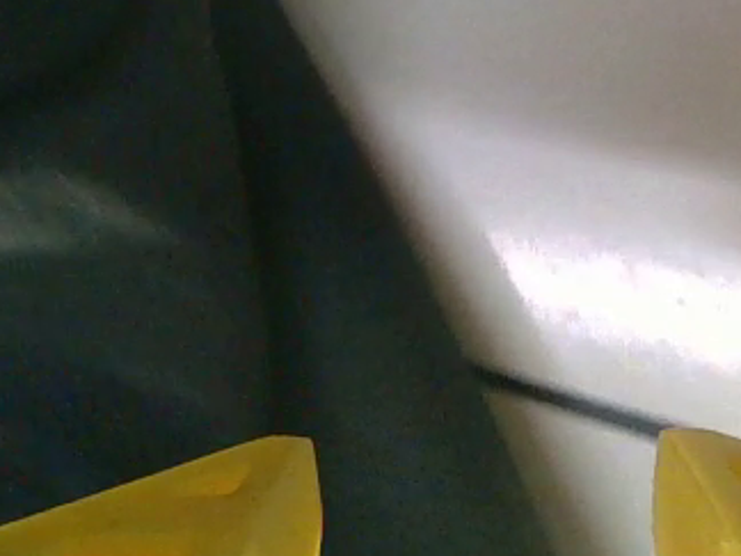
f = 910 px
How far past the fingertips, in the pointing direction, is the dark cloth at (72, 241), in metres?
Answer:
0.046 m
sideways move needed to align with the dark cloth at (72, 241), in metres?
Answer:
0.061 m to the left
